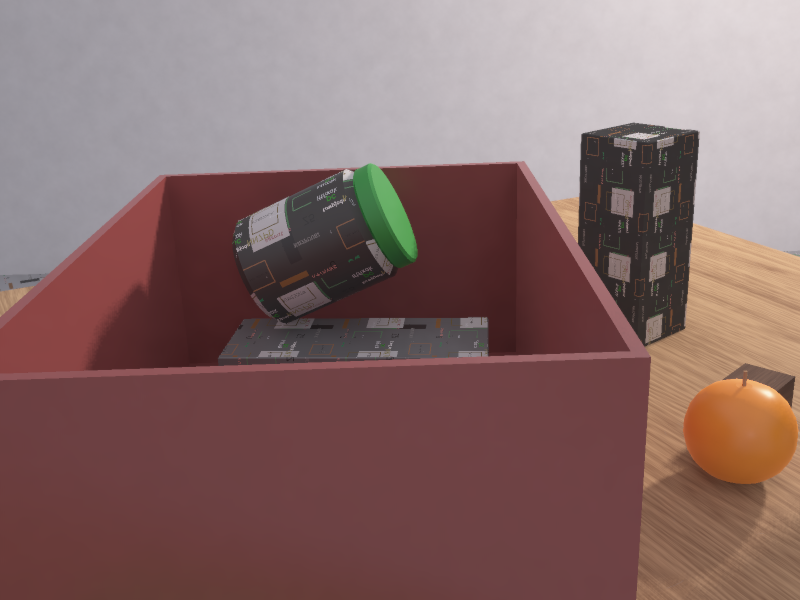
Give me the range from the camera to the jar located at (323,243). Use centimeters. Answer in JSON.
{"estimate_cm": 64.4}
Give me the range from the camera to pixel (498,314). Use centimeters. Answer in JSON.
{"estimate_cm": 79.3}
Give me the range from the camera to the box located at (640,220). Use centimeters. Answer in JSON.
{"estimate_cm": 76.8}
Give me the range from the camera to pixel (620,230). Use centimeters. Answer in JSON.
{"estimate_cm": 78.7}
